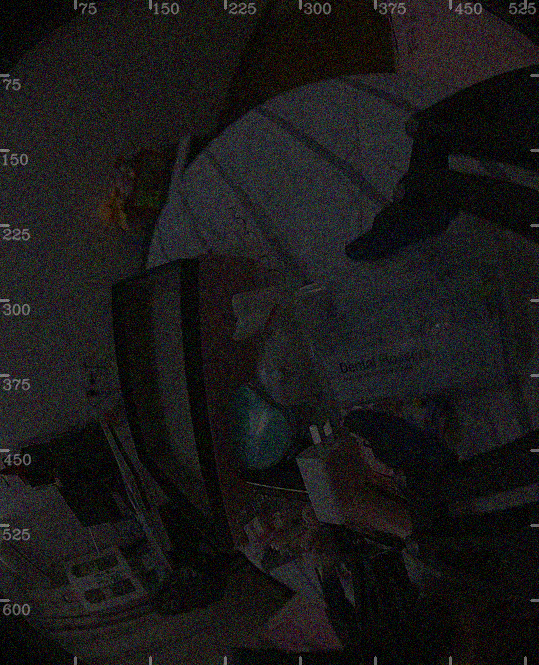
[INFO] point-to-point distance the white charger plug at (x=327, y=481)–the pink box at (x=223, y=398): 9.4 cm
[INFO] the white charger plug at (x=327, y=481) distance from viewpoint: 12.4 cm
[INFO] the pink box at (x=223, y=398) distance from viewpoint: 17.9 cm
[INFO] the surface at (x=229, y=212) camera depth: 19.3 cm
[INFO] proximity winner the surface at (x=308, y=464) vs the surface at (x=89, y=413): the surface at (x=308, y=464)
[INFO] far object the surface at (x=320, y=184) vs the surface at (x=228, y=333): the surface at (x=228, y=333)
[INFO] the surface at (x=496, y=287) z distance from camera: 8.5 cm
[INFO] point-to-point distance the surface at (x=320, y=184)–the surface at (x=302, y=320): 8.9 cm
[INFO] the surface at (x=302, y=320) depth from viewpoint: 11.6 cm
